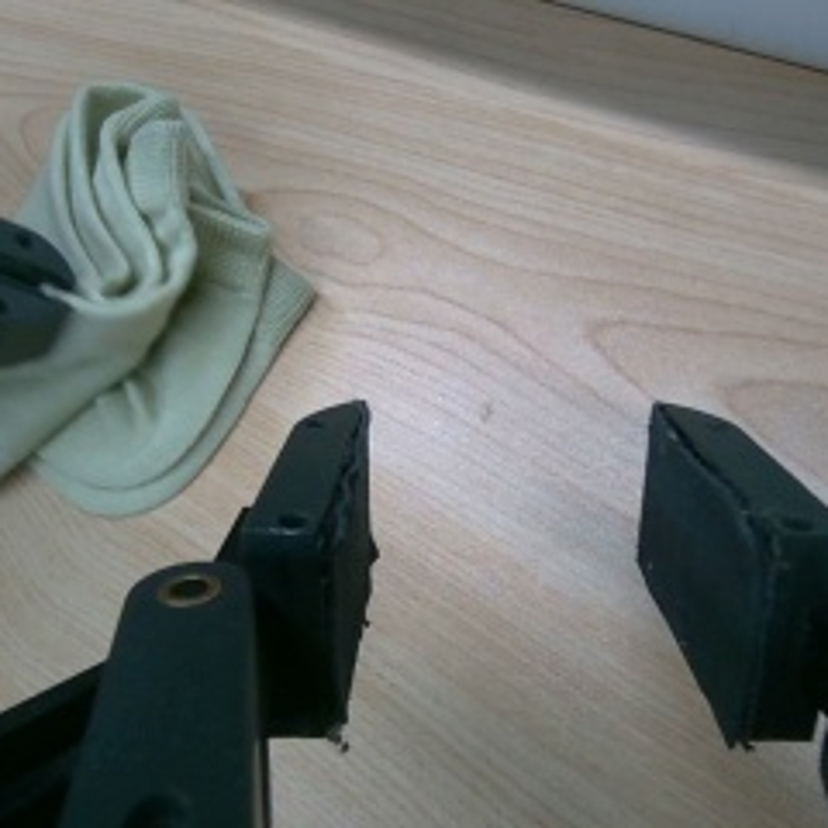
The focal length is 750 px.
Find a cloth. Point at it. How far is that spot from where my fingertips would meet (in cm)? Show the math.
Where the fingertips would meet: pixel (503, 457), depth ≈ 11.2 cm
Cloth: pixel (119, 408), depth ≈ 17.4 cm
Ahead = object depth − fingertip depth = 17.4 − 11.2 = 6.2 cm
Right of the fingertips ≈ -8.4 cm
Down from the fingertips ≈ -0.8 cm
Distance = √(ahead² + right² + down²) = √(6.2² + (-8.4)² + (-0.8)²) = 10.5 cm
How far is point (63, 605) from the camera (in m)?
0.162
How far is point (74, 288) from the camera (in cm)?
15.5
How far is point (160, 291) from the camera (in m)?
0.156
